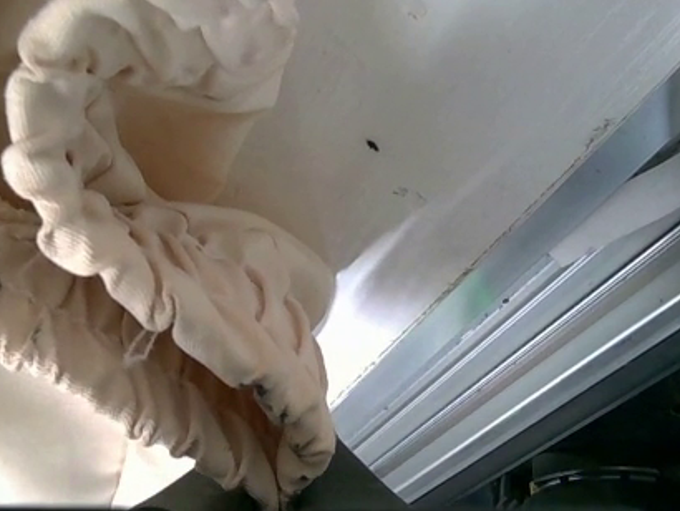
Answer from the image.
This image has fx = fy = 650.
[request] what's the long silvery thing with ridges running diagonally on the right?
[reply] it looks like a metal rail or frame with grooves along its length.
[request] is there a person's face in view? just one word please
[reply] no
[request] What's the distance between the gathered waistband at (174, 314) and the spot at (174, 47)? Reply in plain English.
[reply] Best guess: 4.2 cm.
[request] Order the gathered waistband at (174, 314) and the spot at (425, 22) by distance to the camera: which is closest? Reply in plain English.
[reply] The gathered waistband at (174, 314) sits closer.
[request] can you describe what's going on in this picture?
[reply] a bunched-up piece of cream fabric with gathered, elastic-looking edges fills the left side, next to a pale surface with a few dark marks. a ridged silvery metal strip runs diagonally across the right, with a dark area in the bottom corner.
